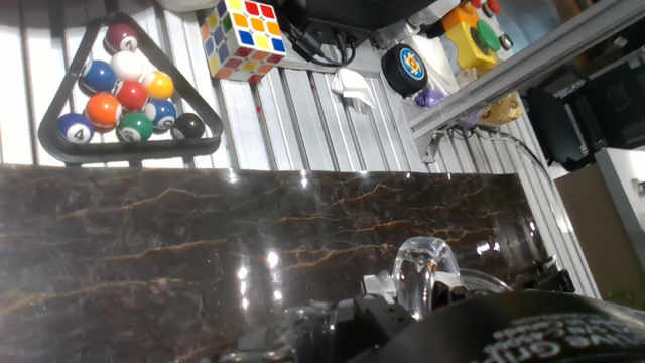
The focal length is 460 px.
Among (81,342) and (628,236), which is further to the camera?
(628,236)

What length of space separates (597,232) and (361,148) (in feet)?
5.18

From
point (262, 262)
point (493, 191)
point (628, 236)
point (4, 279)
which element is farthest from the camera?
point (628, 236)

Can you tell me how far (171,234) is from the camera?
1.172 ft

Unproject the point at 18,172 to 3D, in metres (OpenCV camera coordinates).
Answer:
(-0.206, -0.008, 0.303)

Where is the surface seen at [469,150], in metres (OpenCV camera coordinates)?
(0.226, -0.055, 0.737)

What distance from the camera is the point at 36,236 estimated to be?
0.30 meters

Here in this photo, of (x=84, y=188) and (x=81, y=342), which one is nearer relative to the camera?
(x=81, y=342)

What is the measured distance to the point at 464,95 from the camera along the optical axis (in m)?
0.58

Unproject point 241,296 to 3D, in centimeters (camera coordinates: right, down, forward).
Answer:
(-7.2, 9.2, 37.6)

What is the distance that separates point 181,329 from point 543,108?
2.50 meters

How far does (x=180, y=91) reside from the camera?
41.2 centimetres

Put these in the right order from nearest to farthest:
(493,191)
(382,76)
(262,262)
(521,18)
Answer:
1. (262,262)
2. (382,76)
3. (493,191)
4. (521,18)

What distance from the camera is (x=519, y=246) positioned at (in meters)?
0.72

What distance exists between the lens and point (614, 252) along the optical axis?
171.0cm

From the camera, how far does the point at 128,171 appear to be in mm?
353

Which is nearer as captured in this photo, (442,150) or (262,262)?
(262,262)

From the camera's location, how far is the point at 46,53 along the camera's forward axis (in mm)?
351

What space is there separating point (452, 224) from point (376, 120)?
0.573 ft

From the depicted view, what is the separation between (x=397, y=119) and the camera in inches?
25.00

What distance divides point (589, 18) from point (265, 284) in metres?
0.41

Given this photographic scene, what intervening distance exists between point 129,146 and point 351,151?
0.26 metres

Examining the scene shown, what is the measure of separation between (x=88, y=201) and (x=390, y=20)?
424mm
